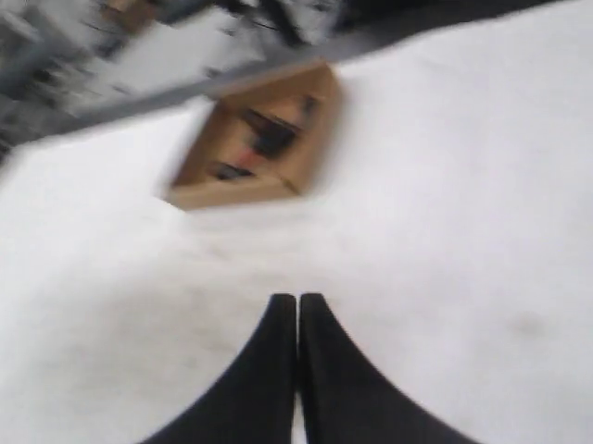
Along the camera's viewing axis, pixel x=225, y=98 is 532 mm out.
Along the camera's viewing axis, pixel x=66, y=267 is 528 mm out.
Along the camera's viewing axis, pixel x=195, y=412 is 67 mm out.
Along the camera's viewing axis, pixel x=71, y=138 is 774 mm out.
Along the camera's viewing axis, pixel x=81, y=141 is 745 mm out.
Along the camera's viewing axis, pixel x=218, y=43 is 2464 mm out.
